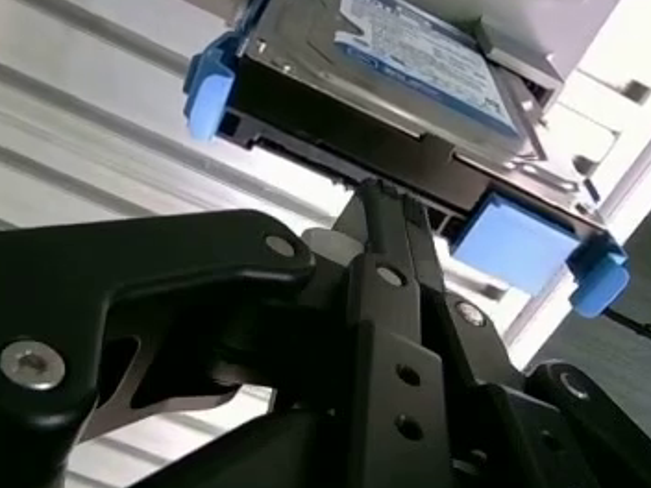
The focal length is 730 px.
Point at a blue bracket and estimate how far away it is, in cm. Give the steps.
Pixel: (509, 243)
Edges: (469, 222), (624, 287)
Size in pixels = sqrt((624 - 469)^2 + (287 - 222)^2) = 168 px
True size: about 4.2 cm
Depth = focal length * true size / size in pixels = 730 * 4.2 / 168 = 18.2 cm
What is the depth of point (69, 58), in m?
0.324
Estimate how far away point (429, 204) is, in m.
0.185
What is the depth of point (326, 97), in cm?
17.2
